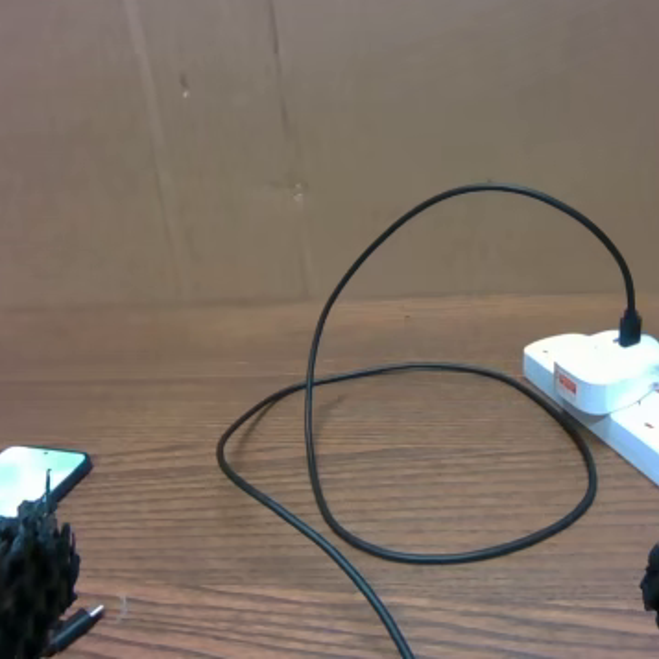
How much more must the gripper move forward for its fingers to be level with the phone (m)? 0.247
How much left-right adjustment before the fingers are lined up with the phone (m)? Use signs: + is right. -0.252
